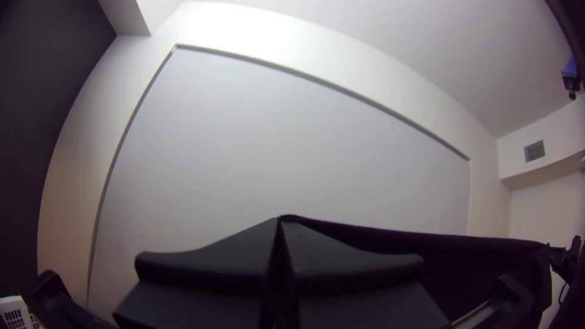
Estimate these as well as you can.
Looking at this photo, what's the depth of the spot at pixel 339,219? approximately 77.0 cm
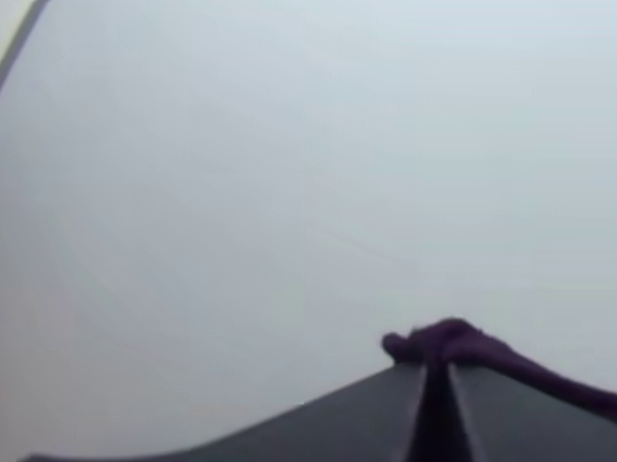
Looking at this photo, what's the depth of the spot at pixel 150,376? approximately 66.2 cm
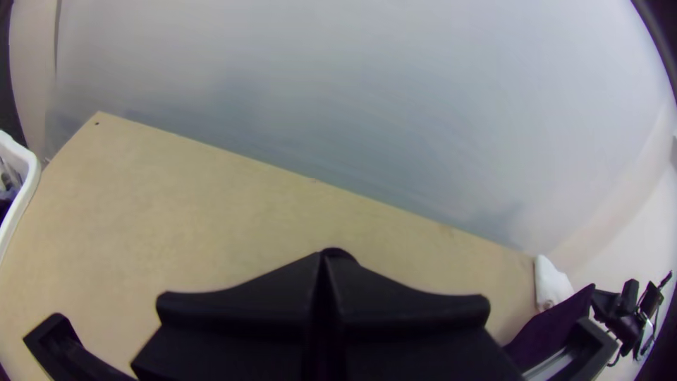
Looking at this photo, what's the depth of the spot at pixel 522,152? approximately 39.7 cm
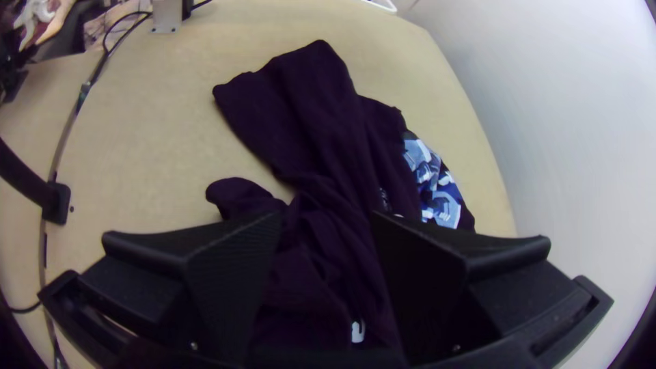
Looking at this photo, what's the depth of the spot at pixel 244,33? approximately 33.5 cm
